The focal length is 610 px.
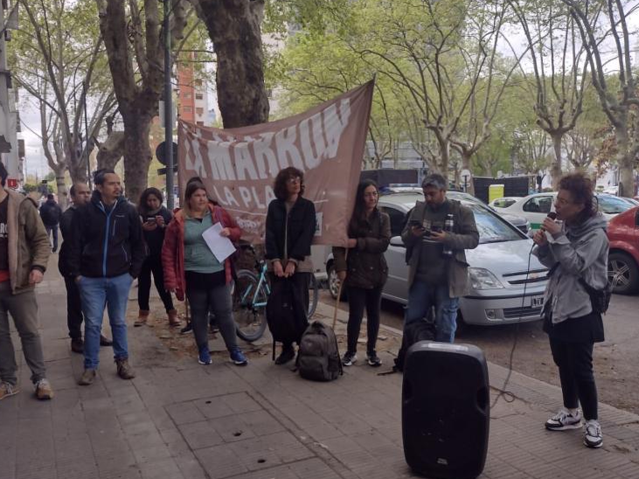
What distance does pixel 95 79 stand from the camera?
89.5ft

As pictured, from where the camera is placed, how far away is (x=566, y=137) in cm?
4647

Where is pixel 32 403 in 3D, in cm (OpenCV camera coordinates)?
(-233, 133, 487)

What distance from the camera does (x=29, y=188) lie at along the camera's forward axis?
61.7 m

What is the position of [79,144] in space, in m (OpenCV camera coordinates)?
(-10.76, -4.25, 26.92)

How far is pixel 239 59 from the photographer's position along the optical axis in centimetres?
750

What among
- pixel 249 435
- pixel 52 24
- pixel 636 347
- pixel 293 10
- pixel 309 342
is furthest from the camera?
pixel 52 24

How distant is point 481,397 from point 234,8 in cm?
564

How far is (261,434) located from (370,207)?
2.37 meters

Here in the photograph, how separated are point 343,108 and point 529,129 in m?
43.0

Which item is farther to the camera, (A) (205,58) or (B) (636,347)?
(A) (205,58)

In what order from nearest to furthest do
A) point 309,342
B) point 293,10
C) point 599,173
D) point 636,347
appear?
point 309,342 → point 636,347 → point 293,10 → point 599,173

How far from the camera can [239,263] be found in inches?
297

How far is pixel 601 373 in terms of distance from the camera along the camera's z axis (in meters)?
6.11

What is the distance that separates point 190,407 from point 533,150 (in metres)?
49.9

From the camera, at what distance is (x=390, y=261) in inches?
340

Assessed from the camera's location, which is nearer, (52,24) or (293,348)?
(293,348)

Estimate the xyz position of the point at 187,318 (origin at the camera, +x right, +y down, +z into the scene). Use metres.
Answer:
(-1.57, 0.94, 7.19)

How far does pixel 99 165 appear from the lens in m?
15.7

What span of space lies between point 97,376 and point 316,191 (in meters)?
2.68

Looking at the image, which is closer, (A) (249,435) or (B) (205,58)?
(A) (249,435)

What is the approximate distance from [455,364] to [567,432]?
4.70 feet

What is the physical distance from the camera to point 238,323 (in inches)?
277
